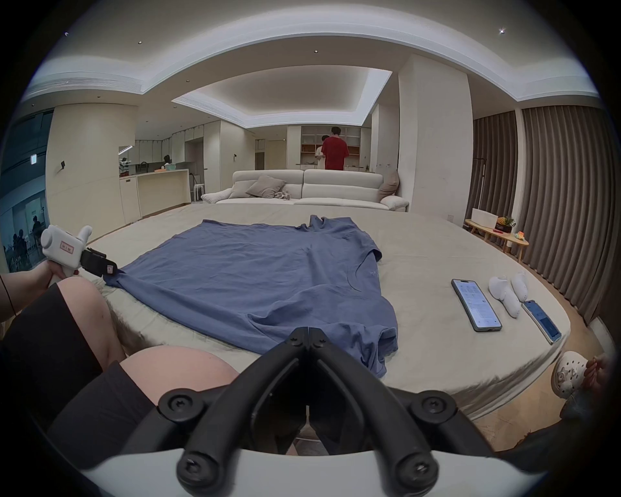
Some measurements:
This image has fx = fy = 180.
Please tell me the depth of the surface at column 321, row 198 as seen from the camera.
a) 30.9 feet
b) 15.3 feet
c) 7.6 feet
c
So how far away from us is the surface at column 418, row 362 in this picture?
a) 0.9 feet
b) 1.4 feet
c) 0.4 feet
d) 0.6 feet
d
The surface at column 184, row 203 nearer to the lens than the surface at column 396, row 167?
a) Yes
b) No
b
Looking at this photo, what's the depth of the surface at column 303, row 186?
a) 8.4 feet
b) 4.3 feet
a
